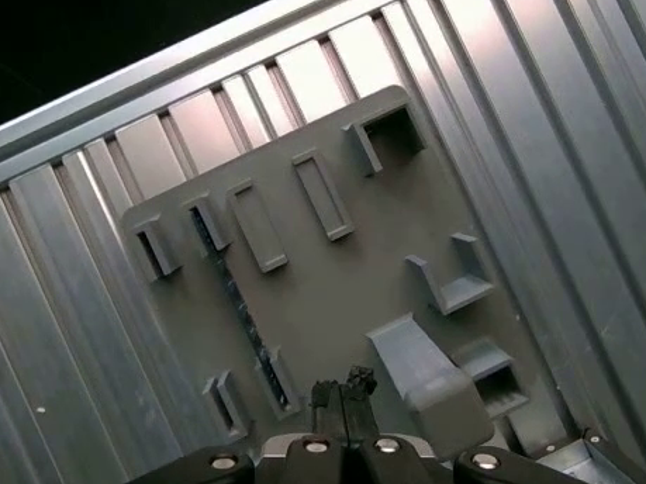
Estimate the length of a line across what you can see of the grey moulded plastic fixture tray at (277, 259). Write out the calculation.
Real size ≈ 20.4 cm
Edges: (191, 378), (479, 243)
Apparent size = √((479 - 191)² + (378 - 243)²) = 318 px
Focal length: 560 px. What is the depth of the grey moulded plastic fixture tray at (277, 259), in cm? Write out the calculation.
Distance from the camera = focal length × real size / apparent size = 560 × 20.4 / 318 = 35.9 cm
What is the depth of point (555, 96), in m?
0.378
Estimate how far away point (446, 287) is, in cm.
36.1
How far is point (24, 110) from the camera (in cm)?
122.2
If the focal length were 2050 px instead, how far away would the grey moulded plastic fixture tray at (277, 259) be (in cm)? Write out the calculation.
Distance from the camera = focal length × real size / apparent size = 2050 × 20.4 / 318 = 131.5 cm
